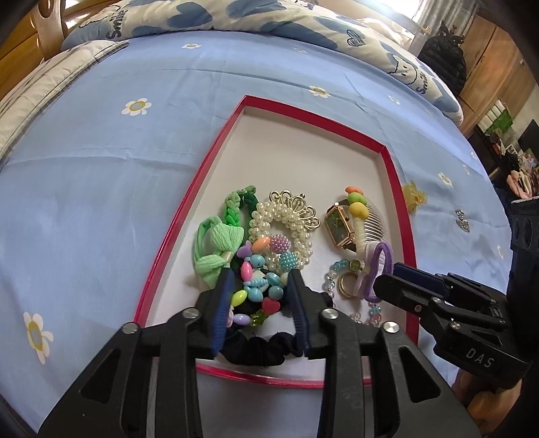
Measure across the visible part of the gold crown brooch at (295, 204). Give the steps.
True size ≈ 4.8 cm
Endpoints: (280, 192), (320, 223)
Size in the image = √((320 − 280)² + (223 − 192)²) = 51 px
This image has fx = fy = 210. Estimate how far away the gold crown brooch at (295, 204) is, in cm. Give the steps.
Distance = focal length × true size / size in the image = 210 × 4.8 / 51 = 19.8 cm
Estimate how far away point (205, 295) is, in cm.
9.4
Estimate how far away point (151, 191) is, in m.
0.173
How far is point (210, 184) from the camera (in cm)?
18.8
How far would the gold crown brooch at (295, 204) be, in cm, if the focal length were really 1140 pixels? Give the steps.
Distance = focal length × true size / size in the image = 1140 × 4.8 / 51 = 107.3 cm
